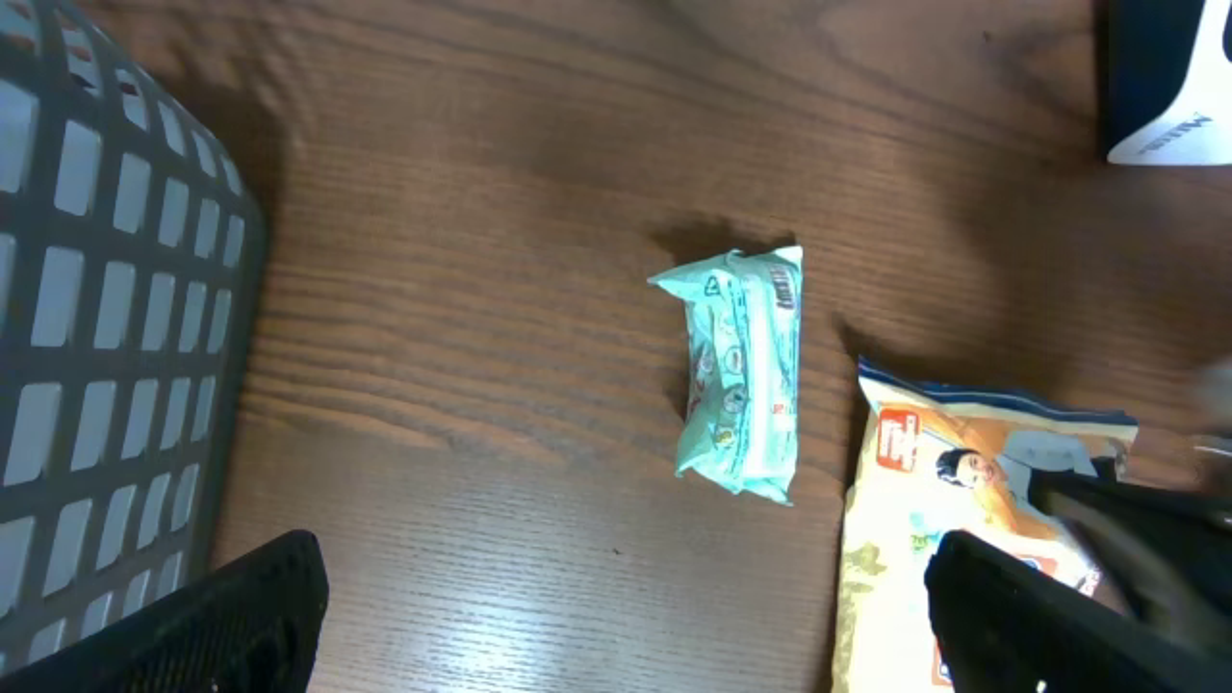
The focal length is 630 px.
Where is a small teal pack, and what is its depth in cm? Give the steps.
Position in the image: (738, 289)
Endpoints: (725, 255), (725, 486)
Size in pixels = 486 - 255 = 231 px
Actual size ~ 10.6 cm
Depth = focal length * actual size / size in pixels = 630 * 10.6 / 231 = 28.9 cm
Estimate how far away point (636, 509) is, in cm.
31.5
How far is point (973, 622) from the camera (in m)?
0.079
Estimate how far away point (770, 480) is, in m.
0.298
